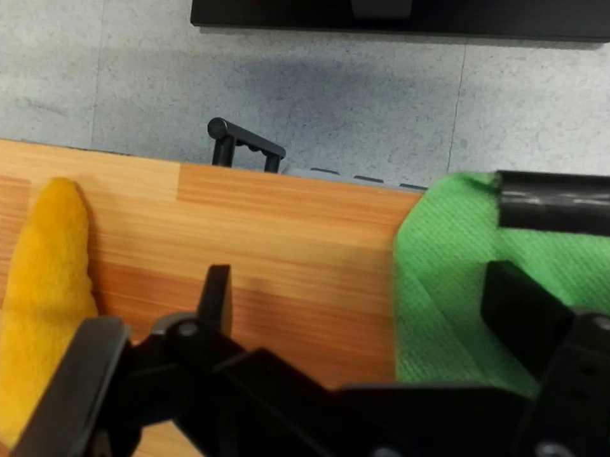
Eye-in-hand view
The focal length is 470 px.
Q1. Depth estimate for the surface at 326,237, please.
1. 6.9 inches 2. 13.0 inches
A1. 1. 6.9 inches

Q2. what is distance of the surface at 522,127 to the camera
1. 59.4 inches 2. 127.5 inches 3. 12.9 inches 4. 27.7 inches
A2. 4. 27.7 inches

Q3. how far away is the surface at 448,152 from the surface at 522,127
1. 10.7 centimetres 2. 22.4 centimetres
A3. 1. 10.7 centimetres

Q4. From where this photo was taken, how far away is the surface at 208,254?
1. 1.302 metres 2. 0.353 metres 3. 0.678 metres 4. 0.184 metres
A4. 4. 0.184 metres

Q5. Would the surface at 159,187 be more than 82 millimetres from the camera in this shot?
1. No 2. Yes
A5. 2. Yes

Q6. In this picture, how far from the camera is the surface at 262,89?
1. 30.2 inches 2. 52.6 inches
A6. 1. 30.2 inches

